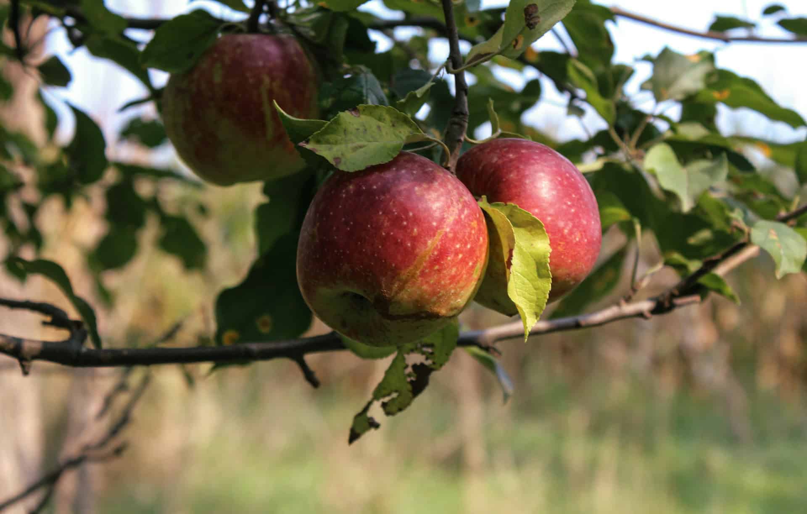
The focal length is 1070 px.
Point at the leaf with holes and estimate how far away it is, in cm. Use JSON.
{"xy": [364, 136], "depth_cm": 41.1}
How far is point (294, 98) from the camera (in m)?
0.535
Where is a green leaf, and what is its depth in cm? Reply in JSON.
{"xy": [517, 263], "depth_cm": 40.6}
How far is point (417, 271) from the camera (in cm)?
41.1
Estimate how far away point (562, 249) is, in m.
0.445
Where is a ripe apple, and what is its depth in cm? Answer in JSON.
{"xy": [391, 251], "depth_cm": 40.9}
